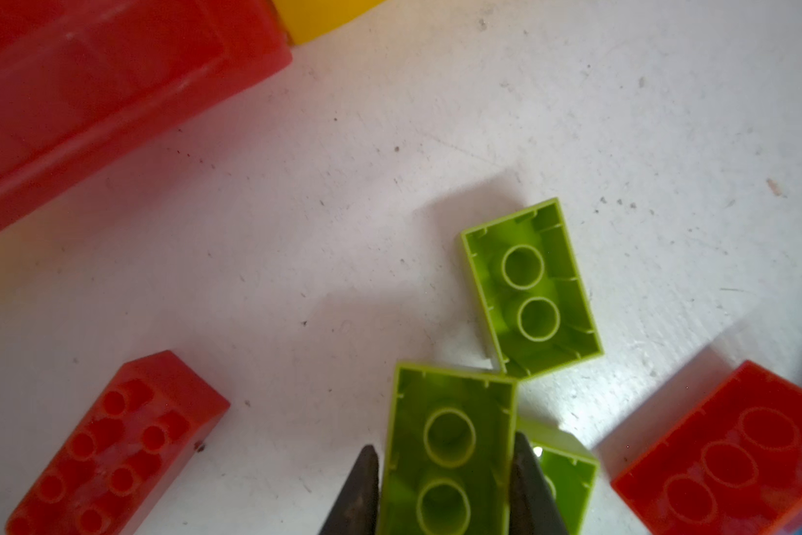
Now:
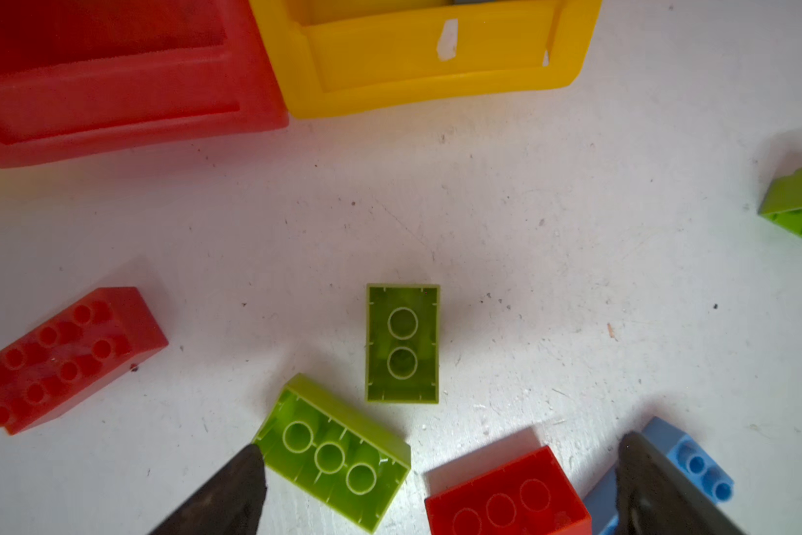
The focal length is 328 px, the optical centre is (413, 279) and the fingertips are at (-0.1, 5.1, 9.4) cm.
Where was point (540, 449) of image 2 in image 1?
[739, 368]
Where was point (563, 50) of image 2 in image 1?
out of view
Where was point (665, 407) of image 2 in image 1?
out of view
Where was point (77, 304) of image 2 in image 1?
[104, 393]
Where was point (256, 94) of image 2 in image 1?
[240, 18]
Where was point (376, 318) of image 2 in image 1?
[484, 273]
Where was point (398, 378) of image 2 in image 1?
[540, 340]
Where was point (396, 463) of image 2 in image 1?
[579, 462]
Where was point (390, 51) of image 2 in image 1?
out of view
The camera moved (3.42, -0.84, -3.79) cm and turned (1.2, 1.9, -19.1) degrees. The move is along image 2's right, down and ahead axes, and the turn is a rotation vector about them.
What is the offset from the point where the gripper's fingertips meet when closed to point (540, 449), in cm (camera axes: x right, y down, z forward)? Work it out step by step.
In image 1: (739, 368)
Lens distortion: small
Corrected for the turn = (739, 368) rotated by (-1.2, -1.9, 19.1) degrees = (674, 471)
Shift in x = 674 - 540 = 134 px
Pixels from centre = 674 - 413 = 261 px
Depth = (focal length * move right - pixels from centre * move ahead) / shift = (328 * 3.42 - 261 * (-3.79)) / 134 = (1121.76 - (-989.19)) / 134 = 2110.95 / 134 = 15.8 cm
Right of the camera: about 6.1 cm
Down from the camera: about 7.6 cm
Offset = (right, down, depth) - fingertips = (6.1, 7.6, 15.8) - (-0.1, 5.1, 9.4) = (6.2, 2.5, 6.4) cm
Is that point where the fingertips would close? no
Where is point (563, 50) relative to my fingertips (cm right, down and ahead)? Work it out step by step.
In image 1: out of view, so can't triangulate
Depth by eye: about 12.6 cm
Right of the camera: about 5.8 cm
Down from the camera: about -8.3 cm
Offset = (right, down, depth) - fingertips = (5.8, -8.3, 12.6) - (-0.1, 5.1, 9.4) = (5.9, -13.4, 3.2) cm
Is that point where the fingertips would close? no
